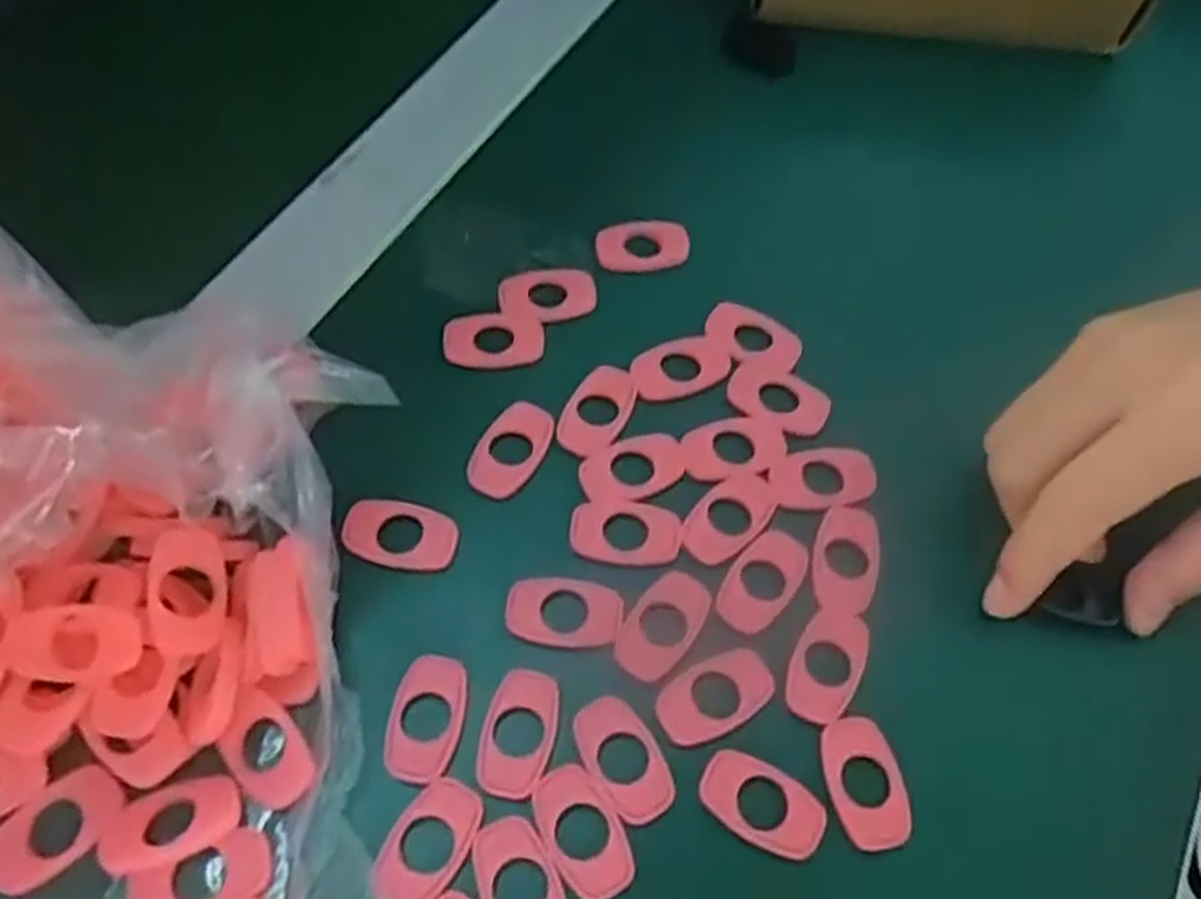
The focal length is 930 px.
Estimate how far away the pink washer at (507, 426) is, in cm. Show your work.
Edge pixels: (539, 407), (481, 493)
True size ≈ 3.2 cm
Size in the image = √((539 − 481)² + (493 − 407)²) = 104 px
Depth = focal length × true size ÷ size in the image = 930 × 3.2 ÷ 104 = 28.6 cm
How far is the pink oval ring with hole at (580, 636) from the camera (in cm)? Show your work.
Edge pixels: (506, 605), (621, 621)
True size ≈ 3.3 cm
Size in the image = √((621 − 506)² + (621 − 605)²) = 116 px
Depth = focal length × true size ÷ size in the image = 930 × 3.3 ÷ 116 = 26.5 cm
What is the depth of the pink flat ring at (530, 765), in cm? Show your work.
Edge pixels: (534, 671), (502, 798)
True size ≈ 3.4 cm
Size in the image = √((534 − 502)² + (798 − 671)²) = 131 px
Depth = focal length × true size ÷ size in the image = 930 × 3.4 ÷ 131 = 24.1 cm
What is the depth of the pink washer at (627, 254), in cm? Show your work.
Edge pixels: (594, 248), (690, 244)
True size ≈ 3.4 cm
Size in the image = √((690 − 594)² + (248 − 244)²) = 96 px
Depth = focal length × true size ÷ size in the image = 930 × 3.4 ÷ 96 = 32.9 cm
